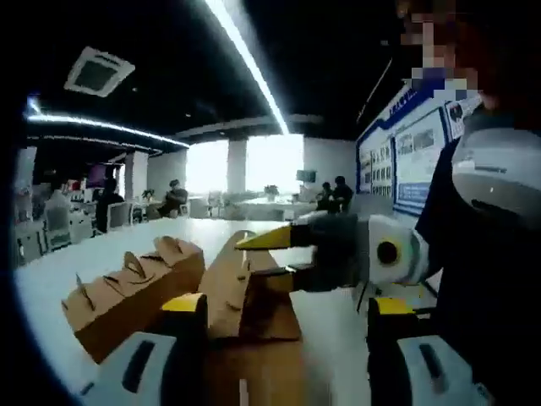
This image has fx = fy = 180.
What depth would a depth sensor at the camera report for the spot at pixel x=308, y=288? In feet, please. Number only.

0.5

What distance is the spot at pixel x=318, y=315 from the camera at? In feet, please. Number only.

0.8

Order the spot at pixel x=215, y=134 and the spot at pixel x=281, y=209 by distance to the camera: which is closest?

spot at pixel x=281, y=209

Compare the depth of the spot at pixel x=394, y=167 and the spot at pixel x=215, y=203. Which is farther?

spot at pixel x=215, y=203

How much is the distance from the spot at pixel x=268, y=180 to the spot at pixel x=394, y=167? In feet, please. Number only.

10.3

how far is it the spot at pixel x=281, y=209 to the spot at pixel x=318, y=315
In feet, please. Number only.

7.4

